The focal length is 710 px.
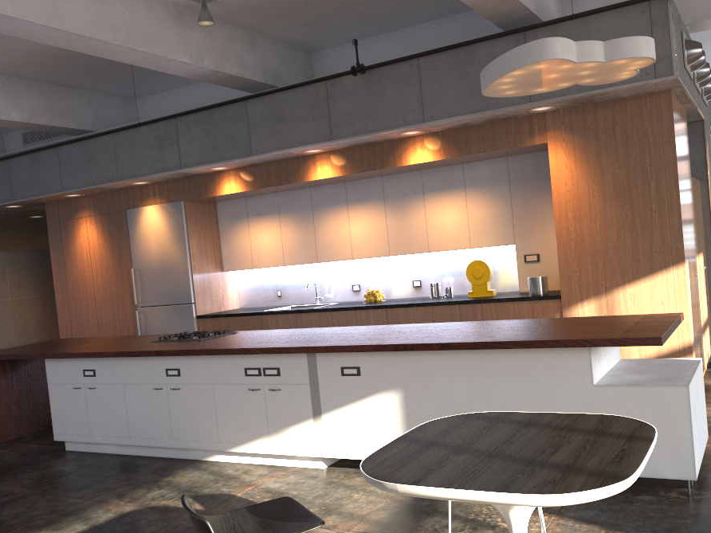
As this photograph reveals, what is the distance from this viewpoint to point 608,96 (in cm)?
588

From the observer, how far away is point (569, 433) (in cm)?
222

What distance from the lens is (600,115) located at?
6.08 metres

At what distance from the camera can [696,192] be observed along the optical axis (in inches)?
282

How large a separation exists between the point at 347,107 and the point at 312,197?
173 centimetres

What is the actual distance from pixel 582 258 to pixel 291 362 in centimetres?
278

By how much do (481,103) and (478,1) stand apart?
3.01ft

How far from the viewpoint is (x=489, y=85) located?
482cm

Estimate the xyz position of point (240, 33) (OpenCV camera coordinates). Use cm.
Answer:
(-115, -234, 718)

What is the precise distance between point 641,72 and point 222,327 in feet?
17.6

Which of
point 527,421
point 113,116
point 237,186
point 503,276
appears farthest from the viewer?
point 113,116

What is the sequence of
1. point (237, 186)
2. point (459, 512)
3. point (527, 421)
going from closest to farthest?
1. point (527, 421)
2. point (459, 512)
3. point (237, 186)

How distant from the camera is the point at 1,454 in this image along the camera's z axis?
6.98m

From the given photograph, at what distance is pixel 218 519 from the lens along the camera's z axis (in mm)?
2487

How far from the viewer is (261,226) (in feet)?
28.8

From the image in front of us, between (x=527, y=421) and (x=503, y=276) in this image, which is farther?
(x=503, y=276)

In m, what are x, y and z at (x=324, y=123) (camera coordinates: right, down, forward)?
(-0.31, -1.40, 6.99)

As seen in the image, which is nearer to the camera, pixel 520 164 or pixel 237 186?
pixel 520 164

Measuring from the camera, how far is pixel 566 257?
6310mm

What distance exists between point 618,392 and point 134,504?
132 inches

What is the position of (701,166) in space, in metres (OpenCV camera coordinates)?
(3.85, -1.12, 7.68)

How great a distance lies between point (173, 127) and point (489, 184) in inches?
140

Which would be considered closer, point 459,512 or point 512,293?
point 459,512
